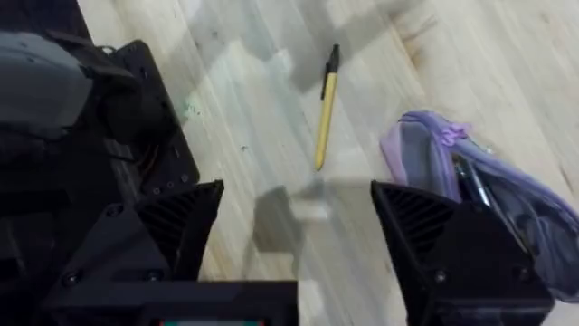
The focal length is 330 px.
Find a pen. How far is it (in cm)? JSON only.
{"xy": [328, 90], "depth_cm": 38.6}
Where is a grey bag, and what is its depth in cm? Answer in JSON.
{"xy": [421, 144], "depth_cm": 31.1}
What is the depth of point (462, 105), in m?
0.37
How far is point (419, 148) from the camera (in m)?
0.32
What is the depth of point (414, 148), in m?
0.32
